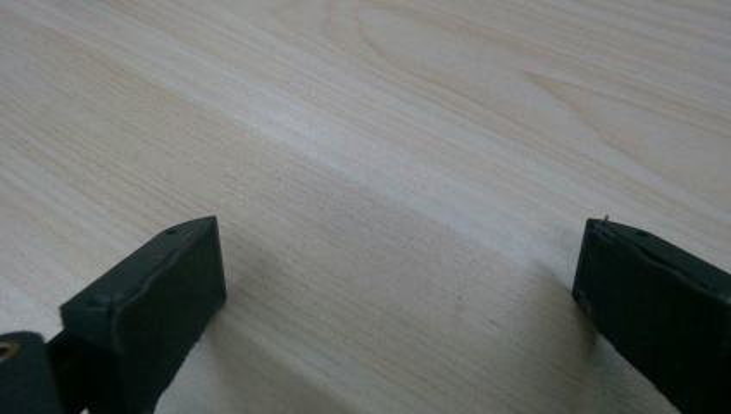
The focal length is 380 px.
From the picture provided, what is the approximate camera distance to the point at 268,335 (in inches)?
3.73

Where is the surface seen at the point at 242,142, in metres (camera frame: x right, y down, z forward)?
(-0.040, -0.021, 0.123)

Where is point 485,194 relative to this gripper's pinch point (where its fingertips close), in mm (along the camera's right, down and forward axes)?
(28, -10, 1)

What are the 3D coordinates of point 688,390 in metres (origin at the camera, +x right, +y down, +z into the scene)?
(0.054, 0.031, 0.063)

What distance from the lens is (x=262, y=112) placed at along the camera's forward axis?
12.8 cm

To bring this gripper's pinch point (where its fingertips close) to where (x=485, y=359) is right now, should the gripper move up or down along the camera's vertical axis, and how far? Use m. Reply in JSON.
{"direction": "down", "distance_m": 0.031}

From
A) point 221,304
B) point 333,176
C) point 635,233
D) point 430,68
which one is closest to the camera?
point 635,233

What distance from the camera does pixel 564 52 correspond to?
0.464ft

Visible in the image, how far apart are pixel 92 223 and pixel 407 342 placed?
0.097 m

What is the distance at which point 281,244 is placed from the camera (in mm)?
106

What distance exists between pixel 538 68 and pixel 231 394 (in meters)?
0.144

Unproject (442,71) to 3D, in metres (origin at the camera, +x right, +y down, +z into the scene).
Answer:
(0.028, -0.049, 0.137)

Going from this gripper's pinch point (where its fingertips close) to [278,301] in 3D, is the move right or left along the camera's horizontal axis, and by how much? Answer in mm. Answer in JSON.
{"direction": "left", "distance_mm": 32}

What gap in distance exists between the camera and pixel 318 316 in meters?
0.097

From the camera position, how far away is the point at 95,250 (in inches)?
4.15

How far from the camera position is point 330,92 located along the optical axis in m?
0.132

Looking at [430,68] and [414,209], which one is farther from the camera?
[430,68]

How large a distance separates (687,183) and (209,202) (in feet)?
0.479

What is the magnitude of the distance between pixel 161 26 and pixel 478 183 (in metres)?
0.138

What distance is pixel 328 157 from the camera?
0.120m

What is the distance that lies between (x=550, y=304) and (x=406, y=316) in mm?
38

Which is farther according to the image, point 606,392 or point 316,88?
point 316,88

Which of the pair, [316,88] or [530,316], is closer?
[530,316]

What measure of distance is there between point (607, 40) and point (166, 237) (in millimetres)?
167

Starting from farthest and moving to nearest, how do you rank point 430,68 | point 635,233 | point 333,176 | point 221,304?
1. point 430,68
2. point 333,176
3. point 221,304
4. point 635,233

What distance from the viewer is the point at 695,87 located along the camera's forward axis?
133 mm

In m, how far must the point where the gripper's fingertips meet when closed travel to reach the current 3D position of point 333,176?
0.025
